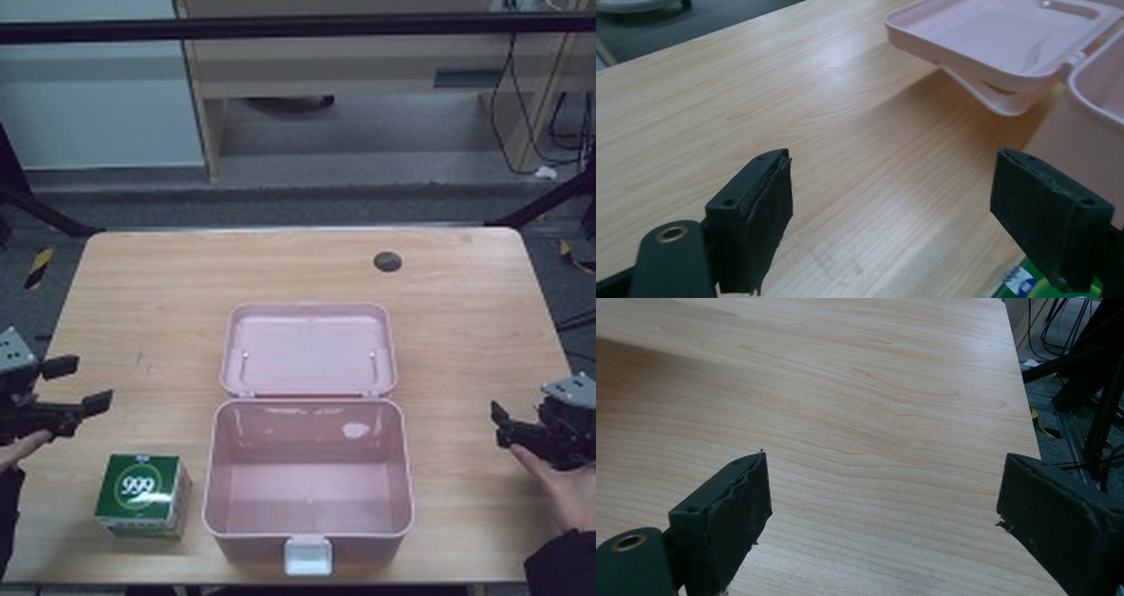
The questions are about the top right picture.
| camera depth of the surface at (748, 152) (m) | 0.340 |
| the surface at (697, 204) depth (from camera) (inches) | 11.1 |
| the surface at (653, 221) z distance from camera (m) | 0.259 |
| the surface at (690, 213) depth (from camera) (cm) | 27.3 |
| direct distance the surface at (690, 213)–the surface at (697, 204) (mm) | 12 |
